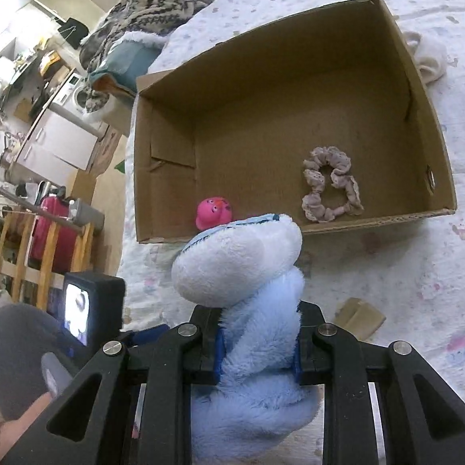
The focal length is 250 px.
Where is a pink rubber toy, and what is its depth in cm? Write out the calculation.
Location: (213, 213)
Endpoints: (195, 218), (230, 206)
Apparent span = sqrt((230 - 195)**2 + (218 - 206)**2) = 37 px
Physical span ~ 4.2 cm
Distance = focal length * physical span / apparent span = 250 * 4.2 / 37 = 28.4 cm
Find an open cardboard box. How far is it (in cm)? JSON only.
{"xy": [426, 132], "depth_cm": 14.1}
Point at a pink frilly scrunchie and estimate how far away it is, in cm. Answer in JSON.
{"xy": [330, 186], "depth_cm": 24.2}
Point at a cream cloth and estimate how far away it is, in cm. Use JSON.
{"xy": [428, 52], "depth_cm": 17.9}
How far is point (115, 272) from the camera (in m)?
1.253
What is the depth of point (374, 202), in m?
0.218
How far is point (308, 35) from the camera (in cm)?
17.9
